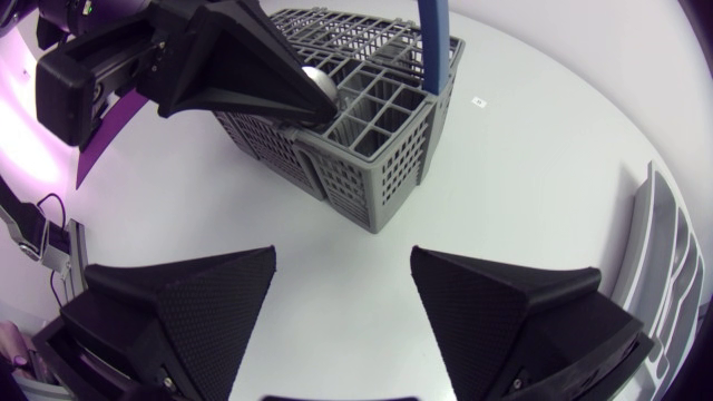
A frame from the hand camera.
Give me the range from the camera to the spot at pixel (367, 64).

15.6 cm

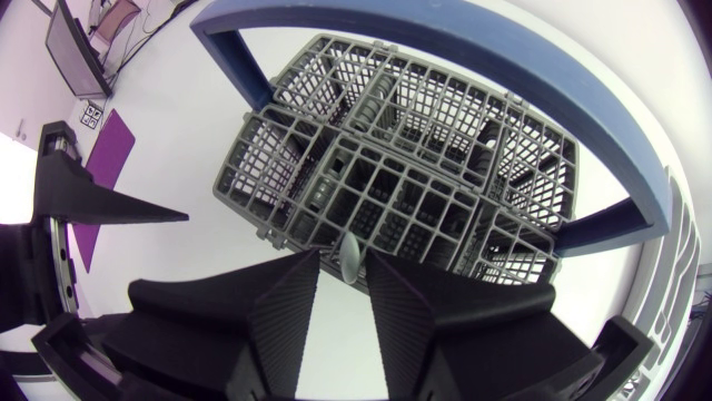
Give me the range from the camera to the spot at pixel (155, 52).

44.6 cm

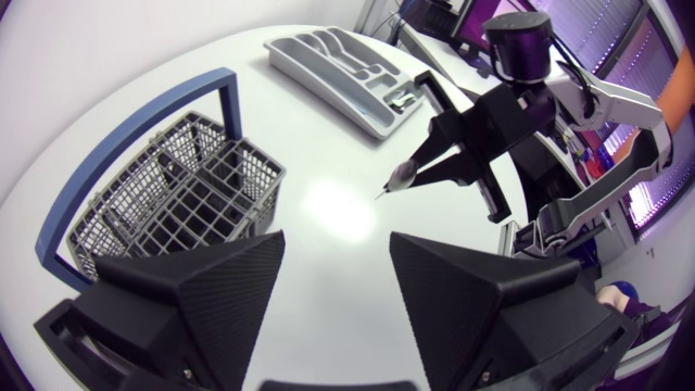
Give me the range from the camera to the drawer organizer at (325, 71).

54.3 cm

